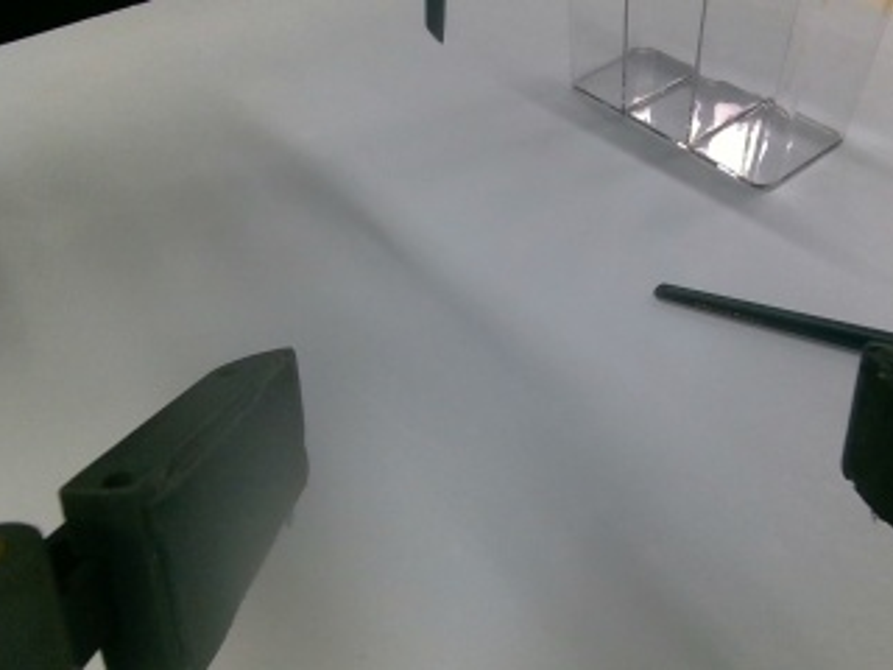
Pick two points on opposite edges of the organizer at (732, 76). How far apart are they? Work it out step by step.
Physical span ~ 12.4 cm
Opposite edges: (584, 93), (858, 93)
Span in the image = 858 - 584 = 274 px
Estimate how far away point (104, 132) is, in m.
0.339
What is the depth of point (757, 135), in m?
0.238
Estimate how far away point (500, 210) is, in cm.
26.1
